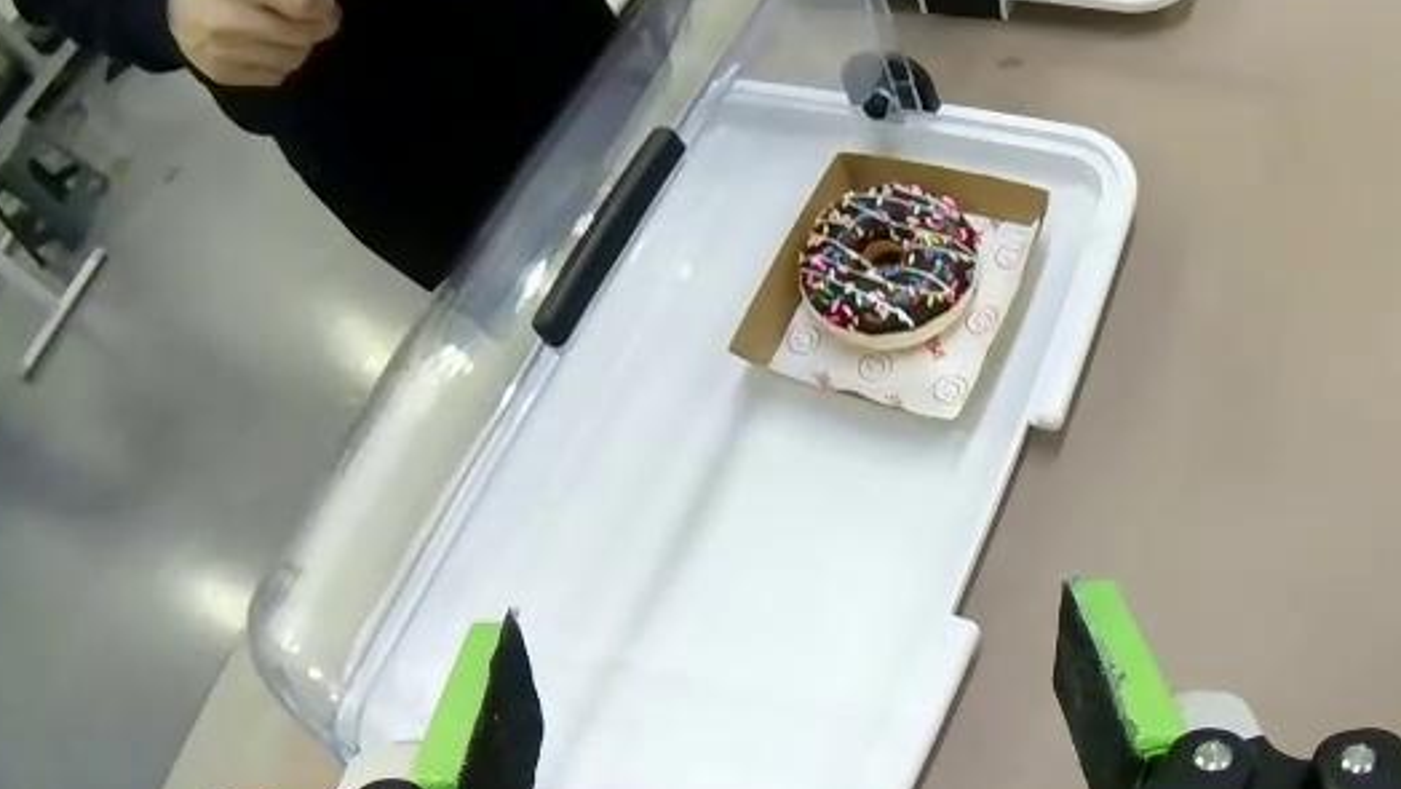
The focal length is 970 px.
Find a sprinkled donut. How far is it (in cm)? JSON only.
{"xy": [888, 252], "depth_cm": 51.4}
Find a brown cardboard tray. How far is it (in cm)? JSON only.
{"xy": [982, 193], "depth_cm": 51.6}
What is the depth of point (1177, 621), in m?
0.39
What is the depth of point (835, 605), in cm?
44.3
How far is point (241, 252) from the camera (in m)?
2.36
